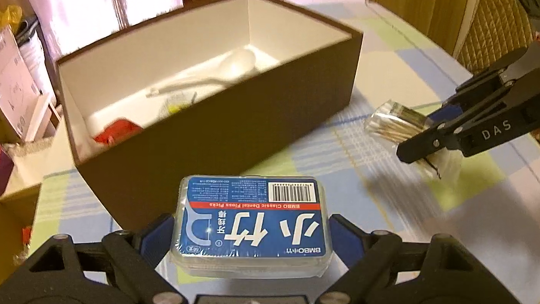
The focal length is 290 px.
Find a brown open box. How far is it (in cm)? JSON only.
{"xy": [242, 118], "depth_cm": 27.3}
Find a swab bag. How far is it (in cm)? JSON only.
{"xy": [396, 122], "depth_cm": 20.9}
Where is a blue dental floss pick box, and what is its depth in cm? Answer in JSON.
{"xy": [252, 218], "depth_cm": 14.3}
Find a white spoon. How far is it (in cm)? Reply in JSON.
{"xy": [219, 68], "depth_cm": 45.6}
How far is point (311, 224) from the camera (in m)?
0.141
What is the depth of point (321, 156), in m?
0.343
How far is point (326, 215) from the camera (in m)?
0.145
